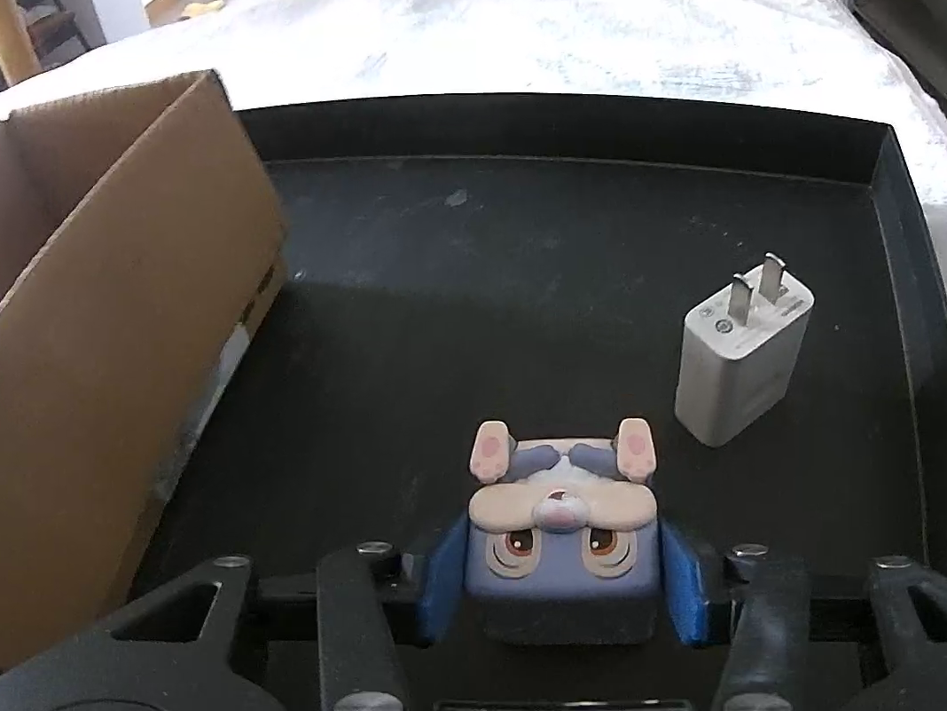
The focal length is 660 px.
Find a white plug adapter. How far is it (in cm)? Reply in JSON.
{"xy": [741, 345], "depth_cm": 16.3}
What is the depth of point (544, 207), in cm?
26.7
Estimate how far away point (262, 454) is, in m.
0.200
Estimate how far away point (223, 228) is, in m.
0.193
